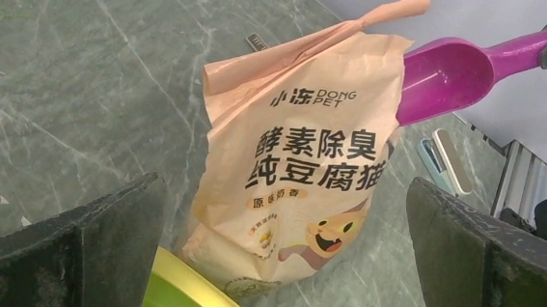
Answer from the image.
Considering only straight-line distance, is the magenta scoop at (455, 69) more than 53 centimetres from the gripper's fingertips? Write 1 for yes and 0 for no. 0
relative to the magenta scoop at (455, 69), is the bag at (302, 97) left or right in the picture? left
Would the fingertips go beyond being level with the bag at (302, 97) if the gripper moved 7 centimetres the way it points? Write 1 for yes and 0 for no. 0
